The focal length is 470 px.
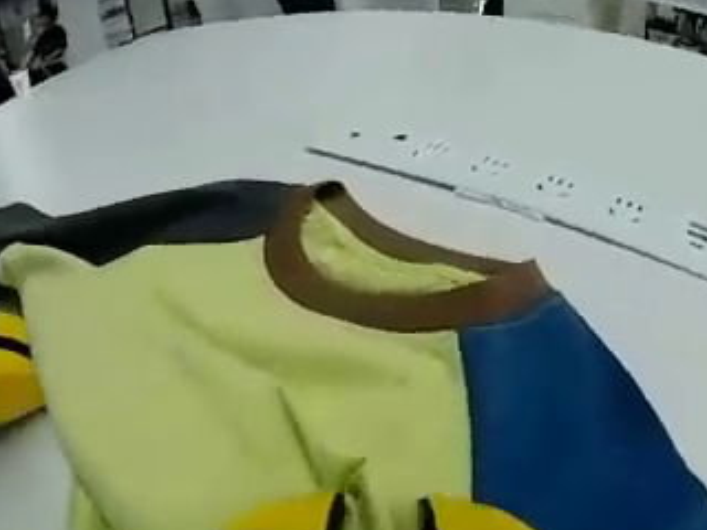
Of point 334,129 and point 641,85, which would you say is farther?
point 641,85

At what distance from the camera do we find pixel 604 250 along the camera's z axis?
0.198 m

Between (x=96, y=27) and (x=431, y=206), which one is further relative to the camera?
(x=96, y=27)

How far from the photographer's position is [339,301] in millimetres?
188

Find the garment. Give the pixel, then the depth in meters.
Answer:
(237, 378), 0.161 meters

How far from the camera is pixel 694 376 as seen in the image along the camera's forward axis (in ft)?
0.439

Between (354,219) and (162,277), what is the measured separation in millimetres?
102

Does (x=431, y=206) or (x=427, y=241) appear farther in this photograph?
(x=431, y=206)

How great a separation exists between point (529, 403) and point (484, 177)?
159mm

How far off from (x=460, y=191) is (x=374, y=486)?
179 millimetres

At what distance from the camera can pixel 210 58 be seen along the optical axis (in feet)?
2.396

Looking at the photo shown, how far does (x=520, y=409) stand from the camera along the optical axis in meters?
0.135

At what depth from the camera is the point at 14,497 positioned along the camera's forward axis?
0.127 m

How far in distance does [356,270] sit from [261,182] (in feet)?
0.360

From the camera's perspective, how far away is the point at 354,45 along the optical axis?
620 millimetres

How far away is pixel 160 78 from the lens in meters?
0.683

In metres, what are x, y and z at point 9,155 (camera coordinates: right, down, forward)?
(-0.508, -0.165, 0.536)

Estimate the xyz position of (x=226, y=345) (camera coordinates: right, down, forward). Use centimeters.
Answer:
(-5.0, 3.1, 17.5)
